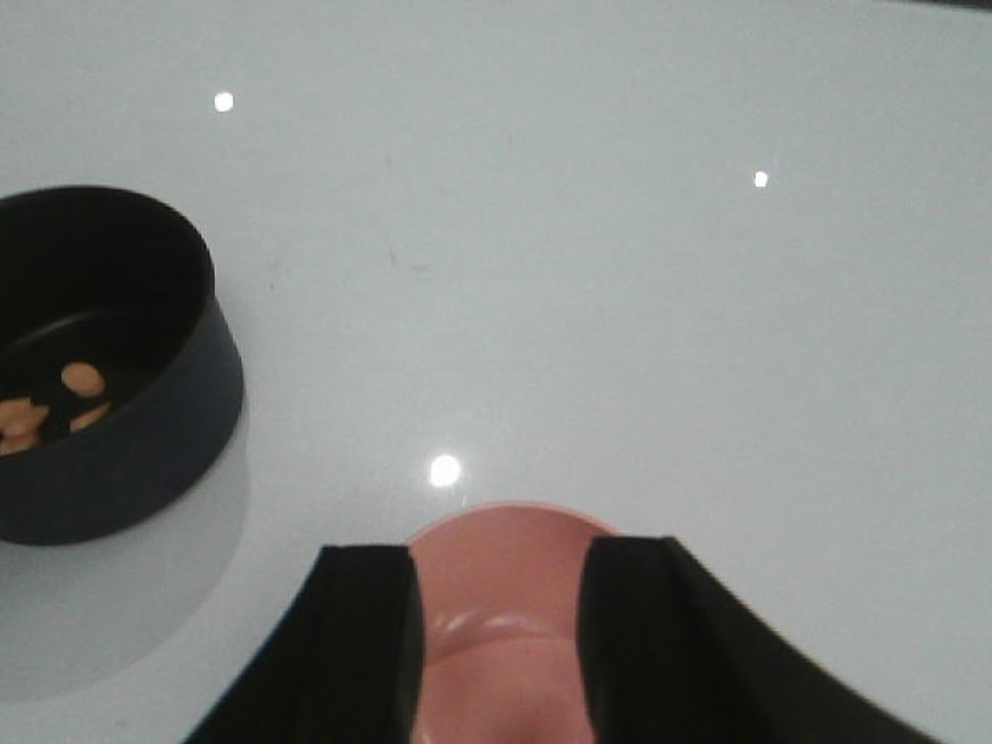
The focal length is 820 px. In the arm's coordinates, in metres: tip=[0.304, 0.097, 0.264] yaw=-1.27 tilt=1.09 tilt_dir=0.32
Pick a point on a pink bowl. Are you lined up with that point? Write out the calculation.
Pink bowl: at (501, 668)
Going straight down, the gripper lands: below the picture
Gap right in the picture ≈ -0.010 m
Gap up in the picture ≈ 0.086 m
Picture right, in the arm's axes = (cos(yaw), sin(yaw)) = (cos(-1.27), sin(-1.27)) = (0.296, -0.955)
Picture up, in the arm's axes = (-sin(yaw), cos(yaw)) = (0.955, 0.296)
Move = gap right × picture right + gap up × picture up = -0.010 × (0.296, -0.955) + 0.086 × (0.955, 0.296) = (0.079, 0.035) m
Goal = tip + move = (0.304, 0.097) + (0.079, 0.035) = (0.383, 0.132) m
Distance to move = √(0.079² + 0.035²) = 0.086 m
Lined up (within 0.02 m)? 0.086 ≥ 0.02, so no
